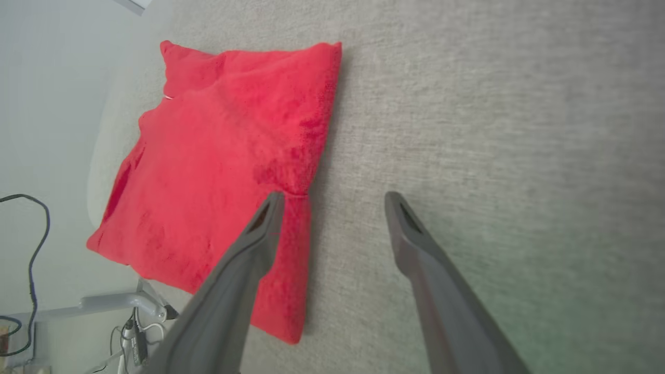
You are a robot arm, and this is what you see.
true distance the point at (125, 87) to the point at (286, 88):
41.7 centimetres
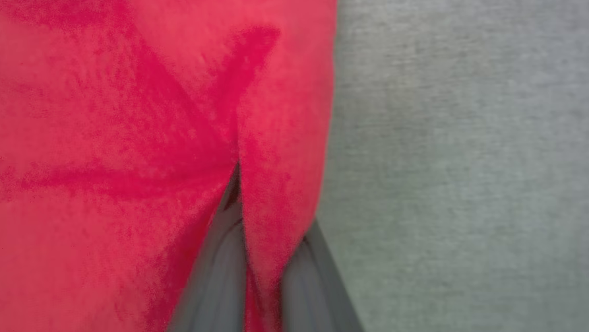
true distance the point at (487, 129) to the point at (369, 217):
5.1 centimetres
